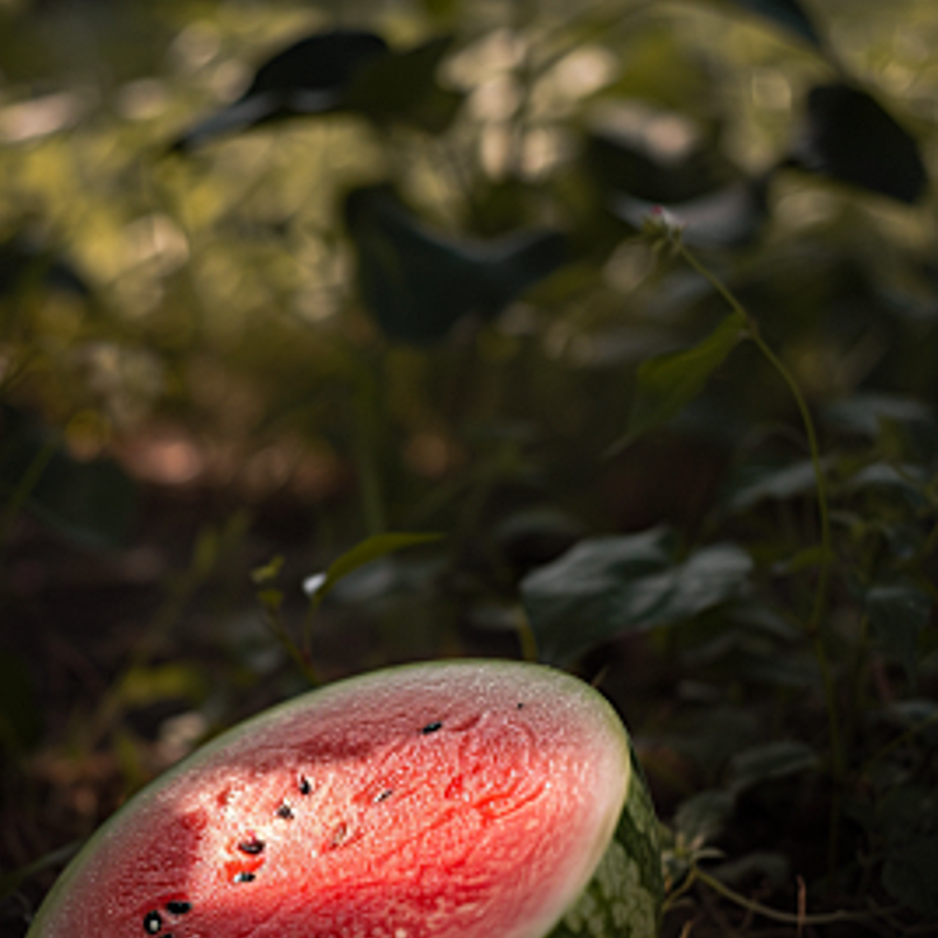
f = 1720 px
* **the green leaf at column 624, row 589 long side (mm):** 98
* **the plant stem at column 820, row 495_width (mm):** 3
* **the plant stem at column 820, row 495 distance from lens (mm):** 718
